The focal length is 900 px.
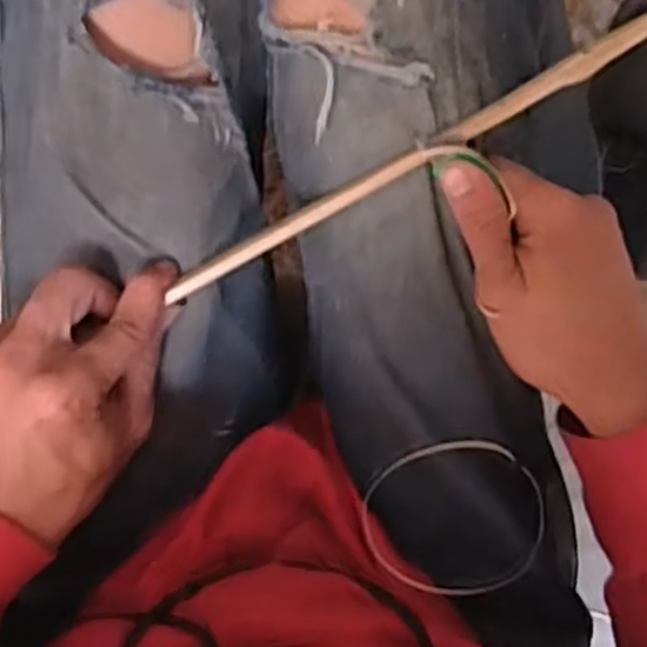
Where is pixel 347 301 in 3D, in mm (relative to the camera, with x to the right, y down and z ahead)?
(12, -10, 446)

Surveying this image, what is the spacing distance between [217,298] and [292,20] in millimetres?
139

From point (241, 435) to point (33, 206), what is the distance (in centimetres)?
16.1

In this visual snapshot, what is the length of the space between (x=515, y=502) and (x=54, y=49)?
0.996 ft

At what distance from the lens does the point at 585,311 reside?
0.40 metres

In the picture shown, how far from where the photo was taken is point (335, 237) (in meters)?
0.44

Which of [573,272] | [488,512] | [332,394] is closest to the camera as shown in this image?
[573,272]

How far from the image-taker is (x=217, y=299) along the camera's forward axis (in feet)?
1.54

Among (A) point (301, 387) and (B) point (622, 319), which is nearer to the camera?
(B) point (622, 319)

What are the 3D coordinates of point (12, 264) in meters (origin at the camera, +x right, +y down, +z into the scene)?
(-0.155, -0.029, 0.472)

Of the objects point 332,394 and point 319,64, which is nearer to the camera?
point 319,64

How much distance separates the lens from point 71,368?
0.40 meters

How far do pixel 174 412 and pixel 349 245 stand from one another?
129 mm

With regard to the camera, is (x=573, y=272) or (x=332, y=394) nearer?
(x=573, y=272)

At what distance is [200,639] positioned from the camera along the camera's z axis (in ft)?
1.43

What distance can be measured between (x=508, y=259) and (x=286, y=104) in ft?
0.44

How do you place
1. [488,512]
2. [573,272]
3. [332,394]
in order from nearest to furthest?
[573,272], [488,512], [332,394]

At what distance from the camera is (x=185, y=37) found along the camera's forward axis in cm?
42.0

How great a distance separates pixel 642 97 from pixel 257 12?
456 millimetres

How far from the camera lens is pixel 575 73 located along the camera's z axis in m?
0.41

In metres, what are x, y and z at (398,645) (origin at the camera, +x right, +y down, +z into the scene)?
(0.037, 0.159, 0.430)

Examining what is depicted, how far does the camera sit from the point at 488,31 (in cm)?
43.2

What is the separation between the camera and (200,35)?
0.42 m
